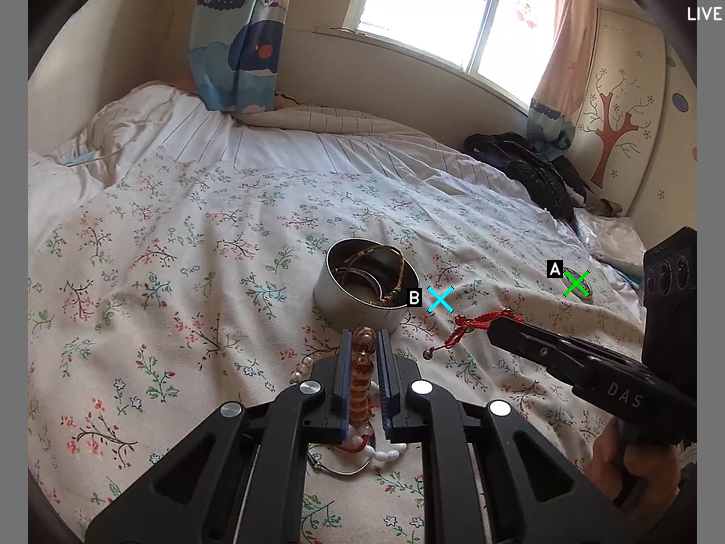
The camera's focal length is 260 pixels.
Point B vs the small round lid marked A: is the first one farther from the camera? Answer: no
